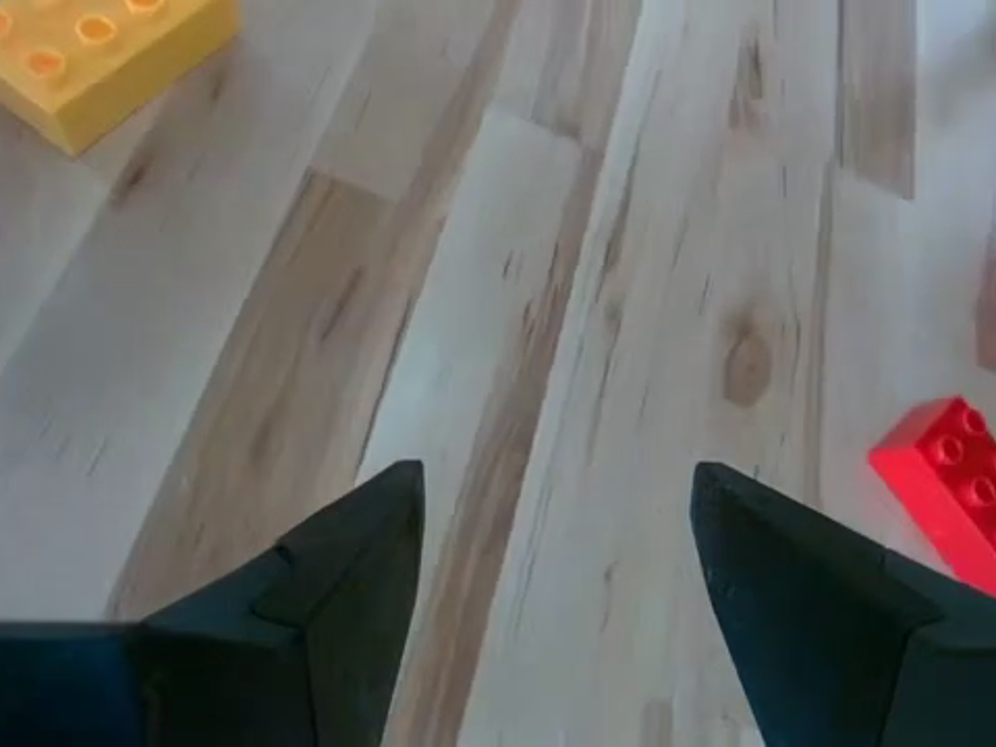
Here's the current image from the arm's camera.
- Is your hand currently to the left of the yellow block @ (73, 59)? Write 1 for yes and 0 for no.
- 0
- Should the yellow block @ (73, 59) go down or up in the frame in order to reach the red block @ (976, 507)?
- Down
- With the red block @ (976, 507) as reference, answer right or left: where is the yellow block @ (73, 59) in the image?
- Left
